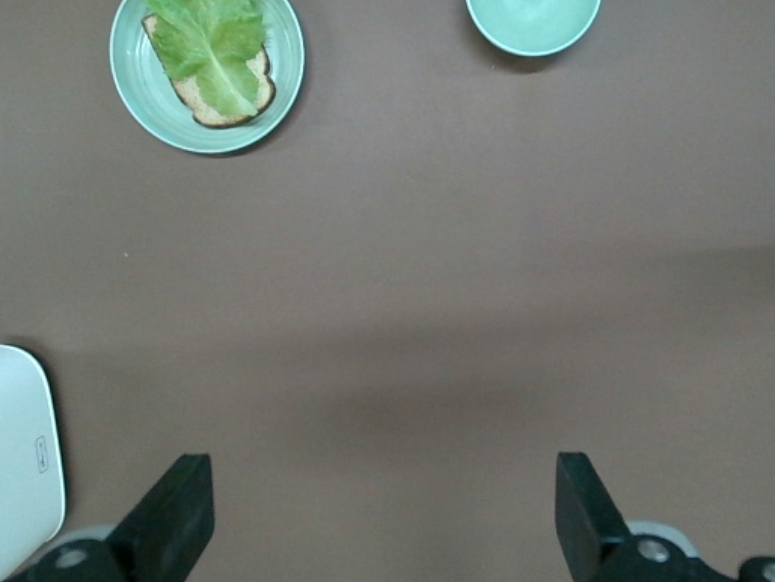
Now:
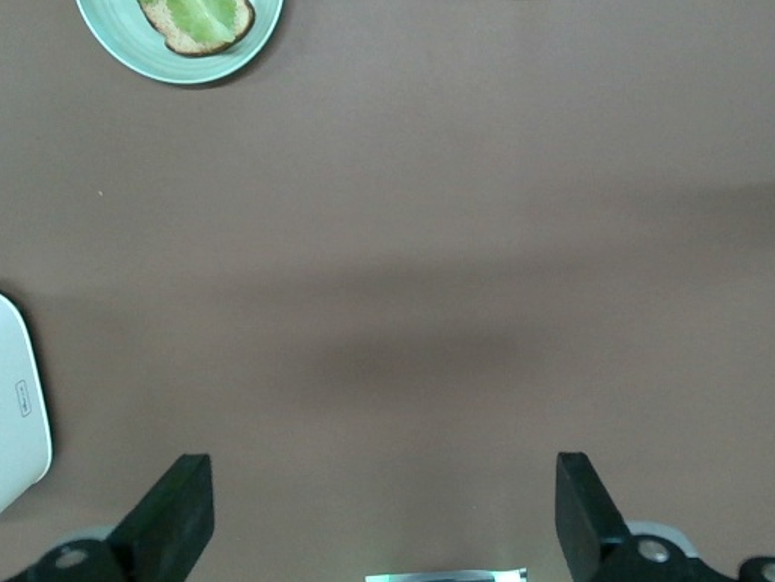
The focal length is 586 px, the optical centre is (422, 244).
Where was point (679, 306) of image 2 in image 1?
[681, 362]
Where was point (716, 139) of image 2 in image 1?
[709, 200]
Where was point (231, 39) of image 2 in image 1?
[253, 113]
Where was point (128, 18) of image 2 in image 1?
[160, 94]
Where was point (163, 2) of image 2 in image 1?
[192, 80]
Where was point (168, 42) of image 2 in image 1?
[195, 116]
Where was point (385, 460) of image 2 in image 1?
[395, 518]
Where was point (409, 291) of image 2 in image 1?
[418, 348]
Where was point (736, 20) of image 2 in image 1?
[721, 91]
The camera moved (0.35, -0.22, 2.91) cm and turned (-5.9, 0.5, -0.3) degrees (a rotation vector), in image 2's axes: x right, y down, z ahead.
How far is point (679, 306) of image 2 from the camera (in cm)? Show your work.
In image 1: (681, 362)
Lens distortion: small
Corrected for the turn = (681, 362) rotated by (5.9, -0.5, 0.3) degrees = (671, 301)
Parallax in x = 671 − 679 = -8 px, too small to triangulate
Estimated depth ≈ 63.9 cm
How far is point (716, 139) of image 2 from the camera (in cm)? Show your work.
In image 1: (709, 200)
Lens distortion: small
Corrected for the turn = (709, 200) rotated by (5.9, -0.5, 0.3) degrees = (707, 140)
Parallax in x = 707 − 716 = -9 px, too small to triangulate
Estimated depth ≈ 60.3 cm
